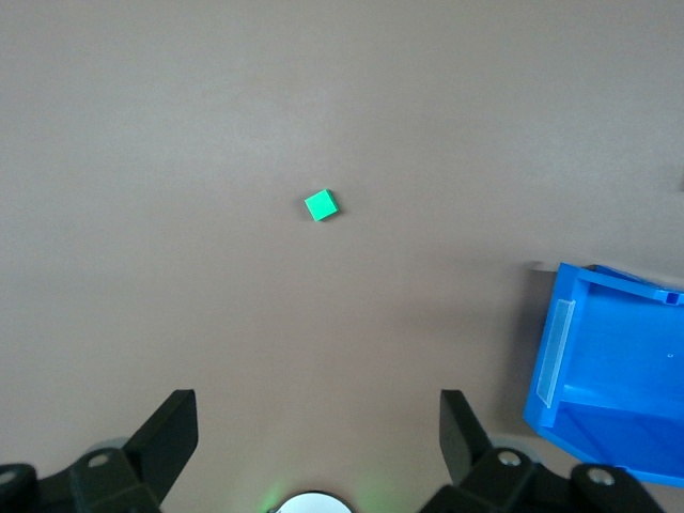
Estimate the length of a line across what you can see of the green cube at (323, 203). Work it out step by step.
Real span: about 4.0 cm
Opposite edges: (309, 211), (334, 198)
Apparent span = sqrt((334 - 309)^2 + (211 - 198)^2) = 28 px
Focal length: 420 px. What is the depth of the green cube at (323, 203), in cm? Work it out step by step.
Distance = focal length * real span / apparent span = 420 * 4.0 / 28 = 60.0 cm
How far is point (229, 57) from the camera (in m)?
0.595
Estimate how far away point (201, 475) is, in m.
0.720
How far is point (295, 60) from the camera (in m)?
0.589
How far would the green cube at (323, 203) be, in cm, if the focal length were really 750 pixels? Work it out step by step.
Distance = focal length * real span / apparent span = 750 * 4.0 / 28 = 107.1 cm
